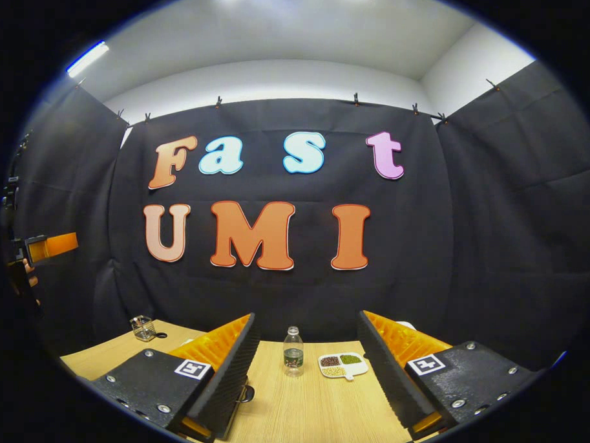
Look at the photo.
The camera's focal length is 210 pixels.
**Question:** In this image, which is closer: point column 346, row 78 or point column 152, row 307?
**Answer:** point column 152, row 307

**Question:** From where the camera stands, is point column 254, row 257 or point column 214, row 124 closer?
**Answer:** point column 254, row 257

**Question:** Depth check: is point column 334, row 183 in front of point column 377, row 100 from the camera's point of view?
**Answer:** yes

